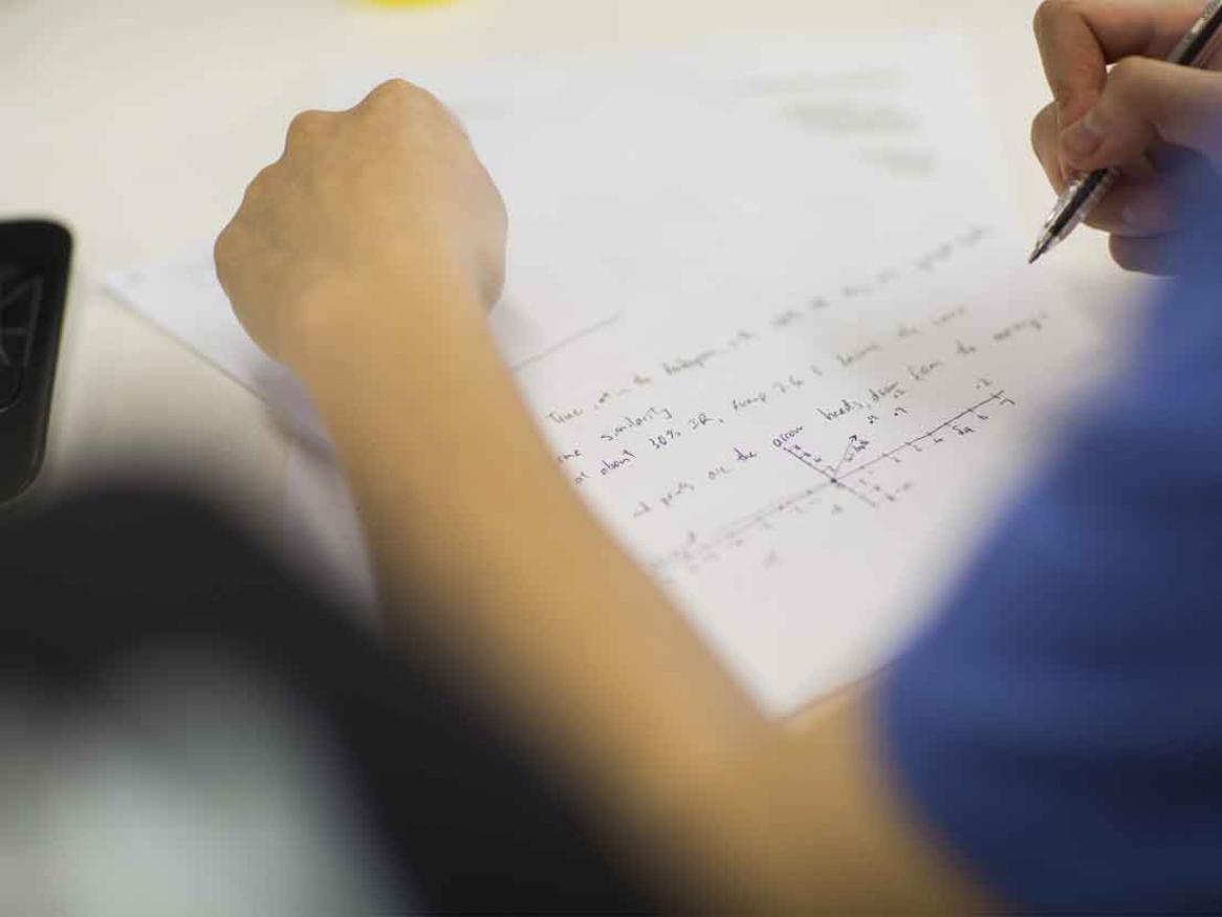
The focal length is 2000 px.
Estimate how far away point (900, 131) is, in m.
0.647
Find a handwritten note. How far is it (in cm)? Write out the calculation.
Position in the image: (753, 330)
Opposite edges: (350, 73), (1002, 492)
Size in the image = √((1002 − 350)² + (492 − 73)²) = 775 px
Physical size ≈ 22.5 cm
Depth = focal length × physical size ÷ size in the image = 2000 × 22.5 ÷ 775 = 58.1 cm
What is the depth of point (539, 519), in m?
0.446
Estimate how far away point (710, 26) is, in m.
0.697
